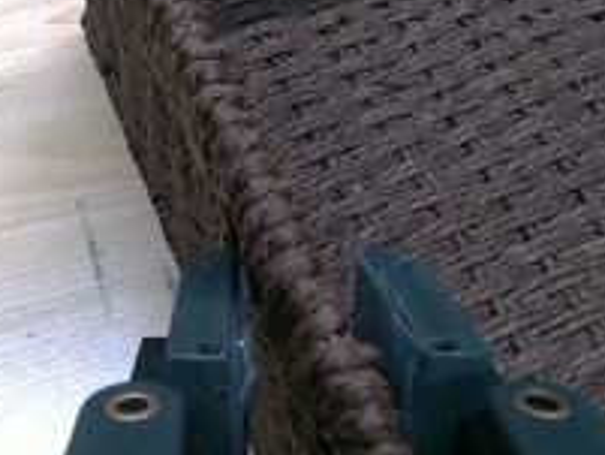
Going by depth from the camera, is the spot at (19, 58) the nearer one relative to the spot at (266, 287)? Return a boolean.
False
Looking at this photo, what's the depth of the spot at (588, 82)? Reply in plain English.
That's 24.3 cm.
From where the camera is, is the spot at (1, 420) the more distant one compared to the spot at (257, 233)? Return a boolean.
True
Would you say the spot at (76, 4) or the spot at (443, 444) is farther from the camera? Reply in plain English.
That's the spot at (76, 4).
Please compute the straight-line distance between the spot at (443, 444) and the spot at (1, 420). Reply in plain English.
Estimated: 14.4 cm.
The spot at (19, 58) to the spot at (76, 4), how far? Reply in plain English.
About 3.3 cm.
